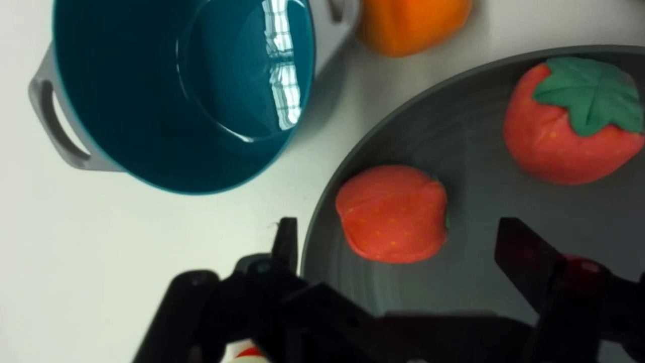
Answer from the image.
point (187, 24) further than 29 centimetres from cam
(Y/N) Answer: N
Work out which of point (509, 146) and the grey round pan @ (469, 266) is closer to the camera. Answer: The closer one is point (509, 146).
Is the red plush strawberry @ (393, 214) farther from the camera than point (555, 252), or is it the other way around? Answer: The red plush strawberry @ (393, 214) is further.
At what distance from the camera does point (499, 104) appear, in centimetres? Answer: Point (499, 104) sits about 17.9 centimetres away.
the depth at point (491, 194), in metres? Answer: It's 0.201 metres away.
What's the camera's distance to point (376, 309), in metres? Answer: 0.230 metres or so.
